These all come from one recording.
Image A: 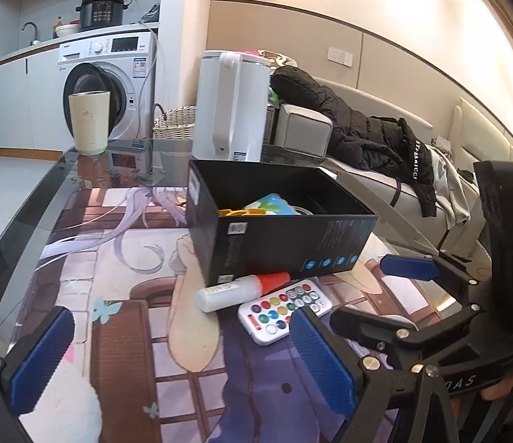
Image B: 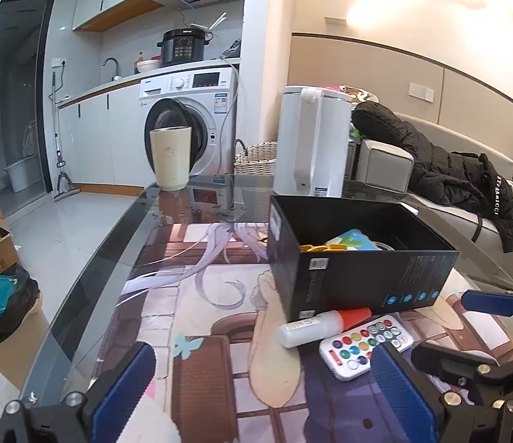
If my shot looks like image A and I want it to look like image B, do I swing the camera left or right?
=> left
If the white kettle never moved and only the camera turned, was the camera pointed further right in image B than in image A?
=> no
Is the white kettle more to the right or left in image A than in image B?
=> left
